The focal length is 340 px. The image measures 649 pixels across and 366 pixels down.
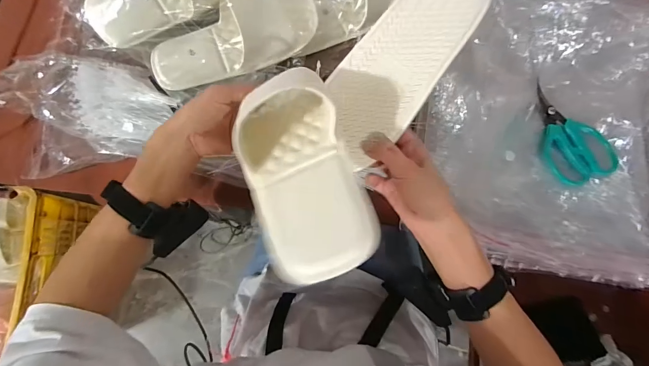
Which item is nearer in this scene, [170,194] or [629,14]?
[170,194]

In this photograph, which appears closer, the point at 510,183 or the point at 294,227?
the point at 294,227

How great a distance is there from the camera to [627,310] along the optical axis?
2.675ft

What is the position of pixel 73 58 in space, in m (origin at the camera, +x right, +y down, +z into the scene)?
(-0.364, -0.180, 0.461)

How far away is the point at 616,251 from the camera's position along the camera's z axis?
1.341ft

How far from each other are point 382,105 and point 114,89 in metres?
0.361

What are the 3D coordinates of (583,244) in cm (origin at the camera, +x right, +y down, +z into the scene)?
(30.3, 7.2, 41.6)

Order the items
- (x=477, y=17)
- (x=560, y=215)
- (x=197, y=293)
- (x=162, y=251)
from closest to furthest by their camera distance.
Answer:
(x=477, y=17) < (x=162, y=251) < (x=560, y=215) < (x=197, y=293)

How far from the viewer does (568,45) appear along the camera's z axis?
1.522ft

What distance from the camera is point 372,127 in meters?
0.361

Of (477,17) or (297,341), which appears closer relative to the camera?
(477,17)

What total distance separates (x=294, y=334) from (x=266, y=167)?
11.25 inches

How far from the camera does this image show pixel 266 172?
0.295 m

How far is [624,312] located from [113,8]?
1.170 metres

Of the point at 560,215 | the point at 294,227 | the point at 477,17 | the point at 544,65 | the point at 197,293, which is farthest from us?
the point at 197,293

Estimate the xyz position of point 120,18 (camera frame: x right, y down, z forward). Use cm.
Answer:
(-27.1, -21.8, 42.5)

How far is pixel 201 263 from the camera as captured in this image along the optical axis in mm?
1186

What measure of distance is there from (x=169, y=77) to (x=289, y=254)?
1.081 feet

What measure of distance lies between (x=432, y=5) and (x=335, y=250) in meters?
0.253

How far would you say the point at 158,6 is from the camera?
1.432ft

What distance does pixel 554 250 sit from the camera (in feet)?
1.383

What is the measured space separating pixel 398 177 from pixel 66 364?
329mm

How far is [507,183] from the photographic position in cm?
44.8
